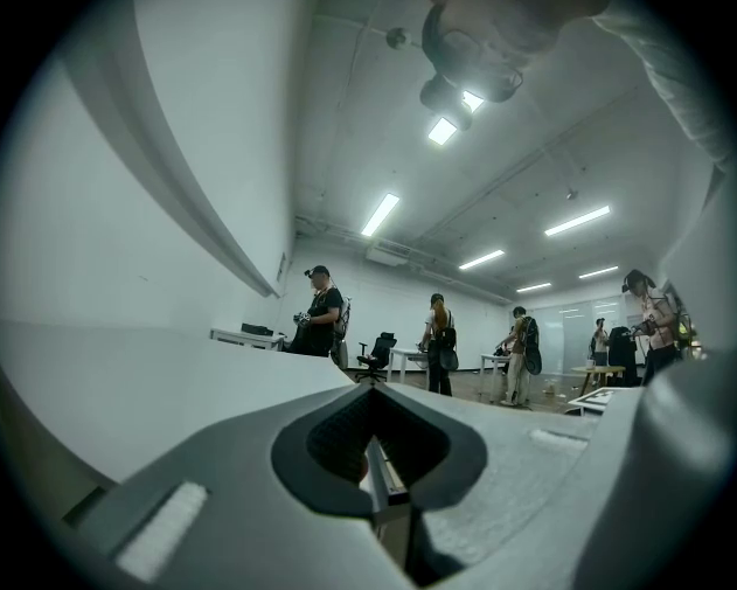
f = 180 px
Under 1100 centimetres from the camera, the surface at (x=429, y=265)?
Yes
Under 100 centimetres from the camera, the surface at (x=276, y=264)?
No
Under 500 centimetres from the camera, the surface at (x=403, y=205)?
Yes
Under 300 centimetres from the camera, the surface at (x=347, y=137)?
Yes
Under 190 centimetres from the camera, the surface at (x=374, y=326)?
No
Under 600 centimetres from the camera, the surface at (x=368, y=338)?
Yes
